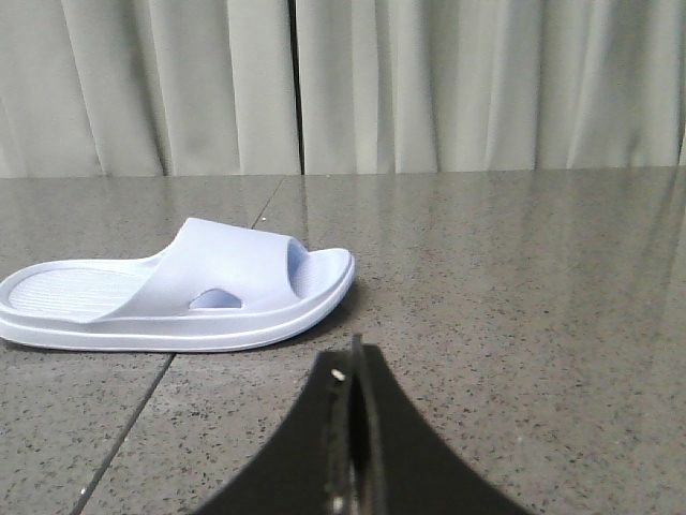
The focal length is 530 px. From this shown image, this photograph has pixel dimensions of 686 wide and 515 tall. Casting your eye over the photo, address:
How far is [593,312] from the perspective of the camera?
352 millimetres

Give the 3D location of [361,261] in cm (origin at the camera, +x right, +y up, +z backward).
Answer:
(1.9, -1.4, -44.9)

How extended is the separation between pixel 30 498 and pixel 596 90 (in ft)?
2.394

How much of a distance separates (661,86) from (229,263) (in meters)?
0.643

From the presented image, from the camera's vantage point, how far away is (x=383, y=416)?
3.30 inches

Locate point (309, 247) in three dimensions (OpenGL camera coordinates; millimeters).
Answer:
(-28, -2, -487)

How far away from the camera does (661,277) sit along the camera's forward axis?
0.399m

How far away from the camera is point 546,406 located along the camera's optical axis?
0.264 m

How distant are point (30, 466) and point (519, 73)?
2.178ft

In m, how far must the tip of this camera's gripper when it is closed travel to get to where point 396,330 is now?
0.224

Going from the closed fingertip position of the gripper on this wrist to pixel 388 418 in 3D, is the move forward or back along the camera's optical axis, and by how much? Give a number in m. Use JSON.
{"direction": "back", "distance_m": 0.033}

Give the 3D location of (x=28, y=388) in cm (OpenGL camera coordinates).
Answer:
(-17.1, -7.9, -29.2)

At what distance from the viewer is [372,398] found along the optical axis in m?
0.089

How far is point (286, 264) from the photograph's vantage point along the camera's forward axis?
1.134ft

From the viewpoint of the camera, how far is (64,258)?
0.480 metres

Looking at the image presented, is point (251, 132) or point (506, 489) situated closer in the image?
point (506, 489)

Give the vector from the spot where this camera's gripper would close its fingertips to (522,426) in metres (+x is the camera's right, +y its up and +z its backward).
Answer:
(0.083, -0.053, -0.134)

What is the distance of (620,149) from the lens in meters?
0.733

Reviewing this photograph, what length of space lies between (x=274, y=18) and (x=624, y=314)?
1.805ft

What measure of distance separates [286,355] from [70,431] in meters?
0.116

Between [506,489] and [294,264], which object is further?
[294,264]

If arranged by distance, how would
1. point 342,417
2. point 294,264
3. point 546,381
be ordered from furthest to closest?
point 294,264 > point 546,381 > point 342,417

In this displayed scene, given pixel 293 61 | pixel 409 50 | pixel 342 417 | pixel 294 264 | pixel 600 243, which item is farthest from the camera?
pixel 293 61

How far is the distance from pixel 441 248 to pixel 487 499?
41.7cm

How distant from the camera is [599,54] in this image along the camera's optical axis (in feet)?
2.213

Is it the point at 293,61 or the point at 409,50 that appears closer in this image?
the point at 409,50

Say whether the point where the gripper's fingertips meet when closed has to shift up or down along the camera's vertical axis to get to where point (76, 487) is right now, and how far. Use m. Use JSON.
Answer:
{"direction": "down", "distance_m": 0.070}
